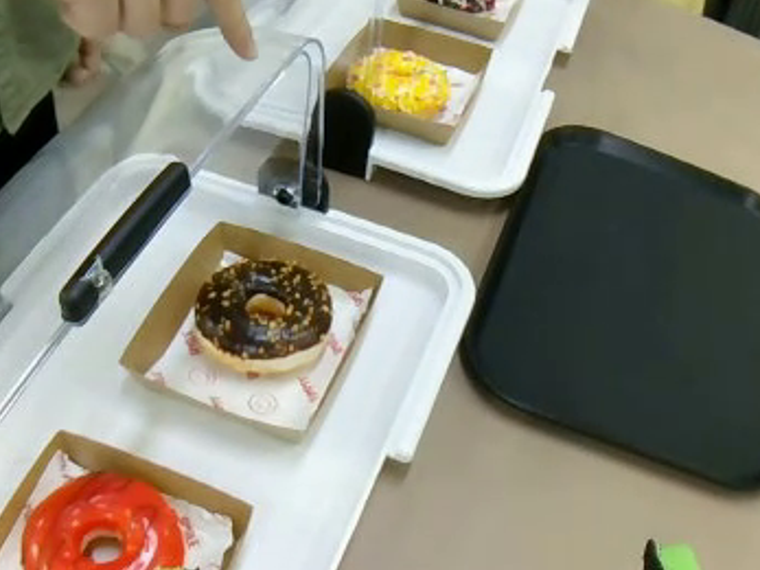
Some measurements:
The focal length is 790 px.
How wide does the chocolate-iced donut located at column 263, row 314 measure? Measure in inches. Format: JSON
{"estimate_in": 3.5}

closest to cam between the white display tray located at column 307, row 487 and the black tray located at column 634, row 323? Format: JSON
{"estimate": "white display tray"}

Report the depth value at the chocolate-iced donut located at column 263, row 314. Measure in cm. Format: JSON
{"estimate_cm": 52.3}

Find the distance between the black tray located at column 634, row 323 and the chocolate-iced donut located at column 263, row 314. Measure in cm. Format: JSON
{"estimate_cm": 28.6}

